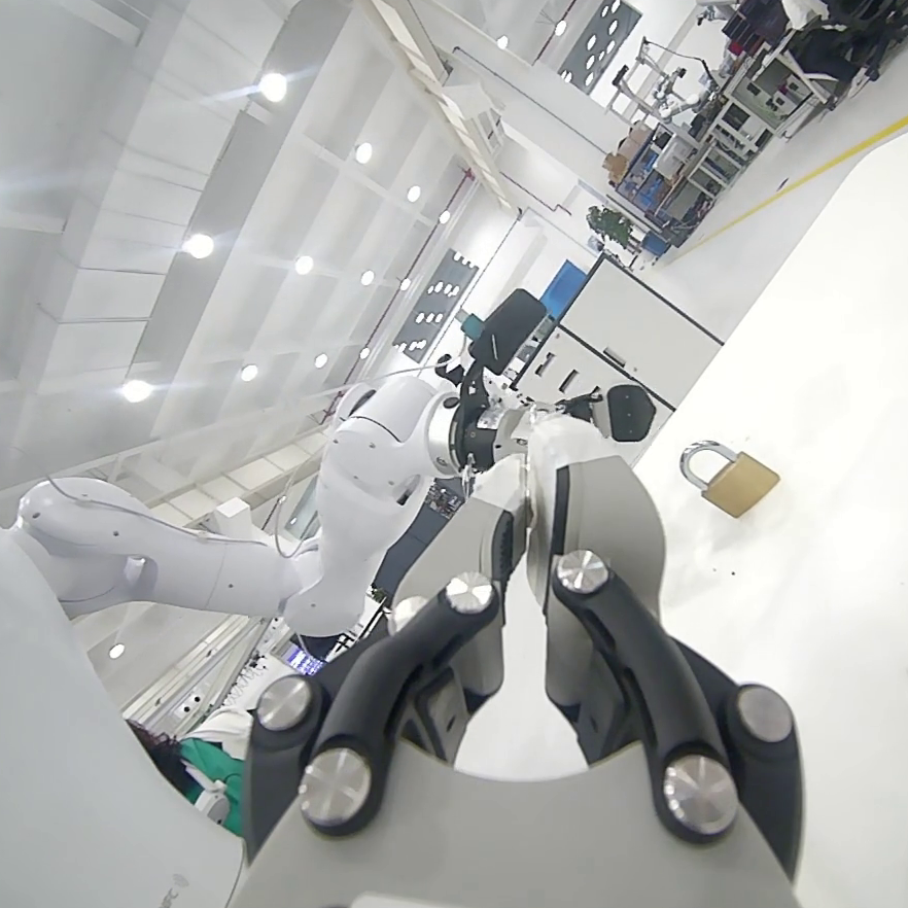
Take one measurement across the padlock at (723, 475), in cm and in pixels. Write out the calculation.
True size ~ 4.2 cm
Endpoints: (707, 499), (740, 453)
Size in the image = sqrt((740 - 707)**2 + (499 - 453)**2) = 57 px
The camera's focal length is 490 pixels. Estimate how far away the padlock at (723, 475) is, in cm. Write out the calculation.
Depth = focal length * true size / size in the image = 490 * 4.2 / 57 = 36.1 cm
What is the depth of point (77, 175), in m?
2.763
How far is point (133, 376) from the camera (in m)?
4.028
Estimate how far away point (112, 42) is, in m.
2.477
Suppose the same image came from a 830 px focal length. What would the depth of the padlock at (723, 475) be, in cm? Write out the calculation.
Depth = focal length * true size / size in the image = 830 * 4.2 / 57 = 61.2 cm
